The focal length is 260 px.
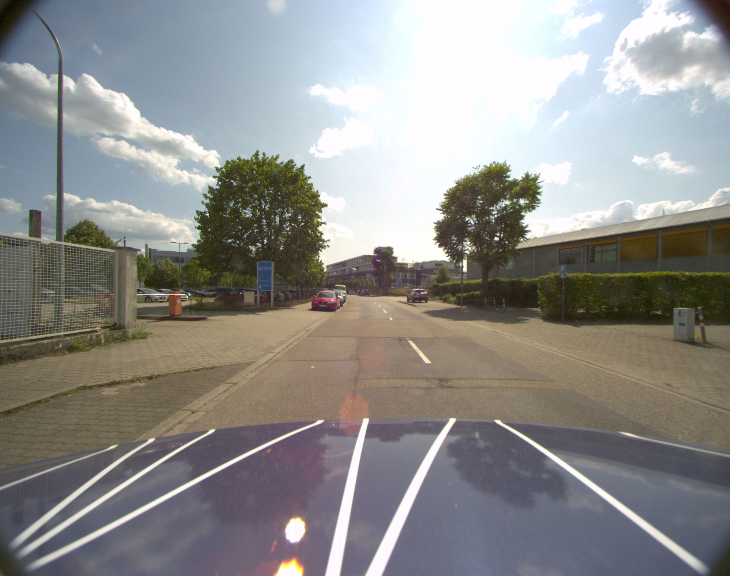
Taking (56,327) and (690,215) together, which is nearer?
(56,327)

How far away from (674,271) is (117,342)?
3714cm

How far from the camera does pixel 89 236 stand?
2427cm

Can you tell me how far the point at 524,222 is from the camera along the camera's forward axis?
77.9ft

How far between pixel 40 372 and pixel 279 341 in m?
4.71

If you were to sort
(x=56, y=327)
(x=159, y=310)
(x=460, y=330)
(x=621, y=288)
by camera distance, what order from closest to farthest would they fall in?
(x=56, y=327) < (x=460, y=330) < (x=621, y=288) < (x=159, y=310)

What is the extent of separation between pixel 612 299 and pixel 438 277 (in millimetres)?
43999

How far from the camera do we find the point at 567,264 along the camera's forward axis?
116 ft

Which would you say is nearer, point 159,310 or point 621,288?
point 621,288

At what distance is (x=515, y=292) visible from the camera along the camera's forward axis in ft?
70.4

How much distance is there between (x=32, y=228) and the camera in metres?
7.02

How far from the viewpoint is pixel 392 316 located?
57.6 ft

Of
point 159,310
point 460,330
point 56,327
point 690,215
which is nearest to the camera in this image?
point 56,327

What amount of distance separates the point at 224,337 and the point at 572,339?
11926 mm

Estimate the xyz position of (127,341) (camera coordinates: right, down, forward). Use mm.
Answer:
(-6098, 1303, 6540)

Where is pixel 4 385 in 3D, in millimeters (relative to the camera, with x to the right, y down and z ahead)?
(-5664, 1480, 4008)

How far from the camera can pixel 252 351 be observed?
6.82 m

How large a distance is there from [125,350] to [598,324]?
1775 centimetres

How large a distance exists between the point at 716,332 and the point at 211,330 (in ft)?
64.8

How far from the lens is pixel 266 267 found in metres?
17.4

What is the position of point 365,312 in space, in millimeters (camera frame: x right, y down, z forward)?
(-53, 1549, 18736)

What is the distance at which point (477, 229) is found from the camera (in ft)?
64.9

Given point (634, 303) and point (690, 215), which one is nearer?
point (634, 303)
